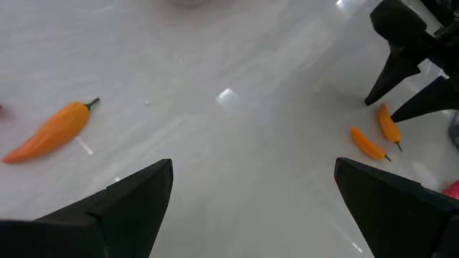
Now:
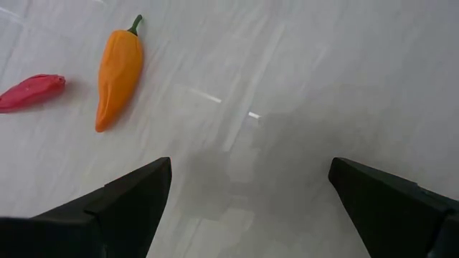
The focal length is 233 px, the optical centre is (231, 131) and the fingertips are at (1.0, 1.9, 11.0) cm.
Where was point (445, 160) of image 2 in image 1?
out of view
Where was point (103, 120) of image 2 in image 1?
[21, 155]
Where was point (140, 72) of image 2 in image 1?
[75, 134]
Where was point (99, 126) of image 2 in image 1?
[12, 158]
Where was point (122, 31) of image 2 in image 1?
[81, 104]
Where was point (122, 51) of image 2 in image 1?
[72, 116]
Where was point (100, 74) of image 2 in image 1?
[45, 123]
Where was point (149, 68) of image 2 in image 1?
[83, 135]
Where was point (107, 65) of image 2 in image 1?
[56, 120]
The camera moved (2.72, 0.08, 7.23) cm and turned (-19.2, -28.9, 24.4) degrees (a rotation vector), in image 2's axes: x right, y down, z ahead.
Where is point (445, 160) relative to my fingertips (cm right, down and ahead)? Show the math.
Match in image 1: out of view, so can't triangulate
Depth by eye ≈ 10.1 cm
Right of the camera = (x - centre x) · depth / focal length = (445 - 231) · 10.1 / 233 = 9.3 cm
Down from the camera = (y - centre y) · depth / focal length = (160 - 131) · 10.1 / 233 = 1.3 cm
Offset = (right, down, depth) - fingertips = (9.3, 1.3, 10.1) - (1.0, 1.9, 11.0) = (8.3, -0.6, -0.9) cm
If I closed now, would that point be between the fingertips? no
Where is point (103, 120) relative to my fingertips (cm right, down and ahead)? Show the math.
Match in image 1: (21, 155)
Lens distortion: small
Without the rotation = (21, 155) rotated by (19.2, 28.9, -24.4) degrees = (183, 124)
Shift in x = 183 - 103 = 80 px
Pixels from centre = 183 - 231 = -48 px
Depth = (focal length · move right - pixels from centre · move ahead) / shift = (233 · 2.72 - (-48) · 7.23) / 80 = (633.76 - (-347.04)) / 80 = 980.8 / 80 = 12.3 cm
Right of the camera = (x - centre x) · depth / focal length = (103 - 231) · 12.3 / 233 = -6.8 cm
Down from the camera = (y - centre y) · depth / focal length = (120 - 131) · 12.3 / 233 = -0.6 cm
Offset = (right, down, depth) - fingertips = (-6.8, -0.6, 12.3) - (1.0, 1.9, 11.0) = (-7.8, -2.5, 1.3) cm
If I closed now, would that point be between the fingertips? no
